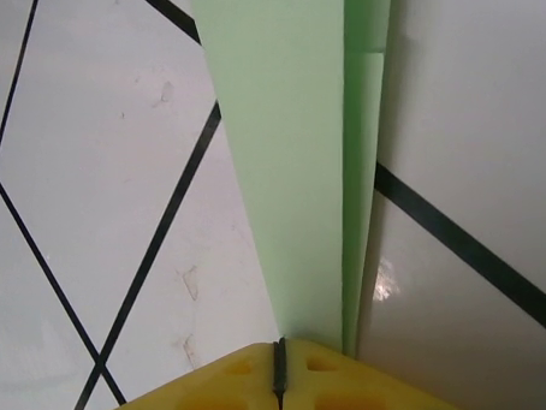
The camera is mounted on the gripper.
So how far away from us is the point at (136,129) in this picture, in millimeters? Somewhere near 129mm.
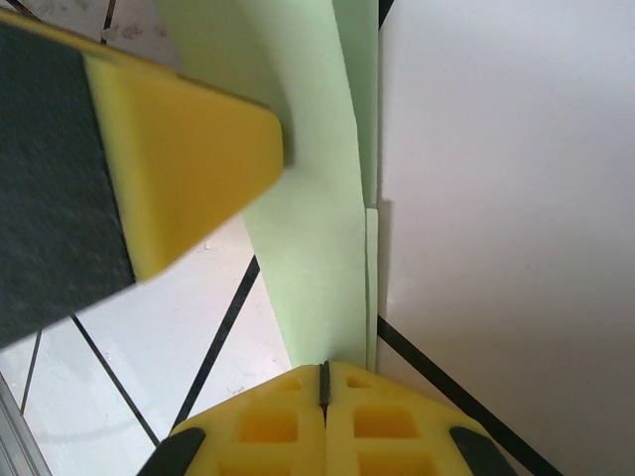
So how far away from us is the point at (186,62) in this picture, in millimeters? Somewhere near 114mm.
